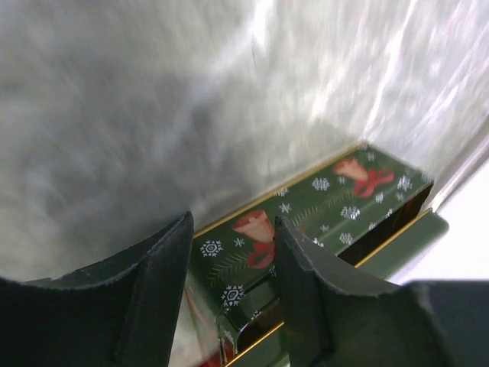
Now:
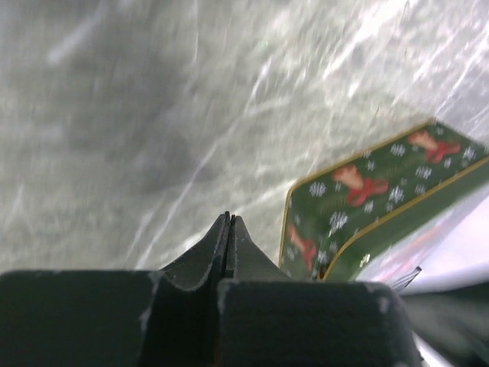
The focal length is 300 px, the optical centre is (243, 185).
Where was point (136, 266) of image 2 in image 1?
out of view
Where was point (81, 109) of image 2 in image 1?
out of view
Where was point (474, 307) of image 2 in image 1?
out of view
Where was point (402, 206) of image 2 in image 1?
hidden
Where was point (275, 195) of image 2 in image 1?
hidden
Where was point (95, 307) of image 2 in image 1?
on the gripper
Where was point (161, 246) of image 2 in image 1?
out of view
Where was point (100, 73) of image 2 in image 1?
out of view
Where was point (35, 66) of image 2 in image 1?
out of view
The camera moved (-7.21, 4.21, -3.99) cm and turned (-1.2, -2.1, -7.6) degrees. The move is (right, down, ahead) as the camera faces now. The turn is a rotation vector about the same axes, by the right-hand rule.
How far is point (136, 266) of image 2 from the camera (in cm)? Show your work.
In image 1: out of view, so can't triangulate
Estimated depth ≈ 18.2 cm
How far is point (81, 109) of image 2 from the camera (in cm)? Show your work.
In image 1: out of view, so can't triangulate
Estimated depth ≈ 10.9 cm
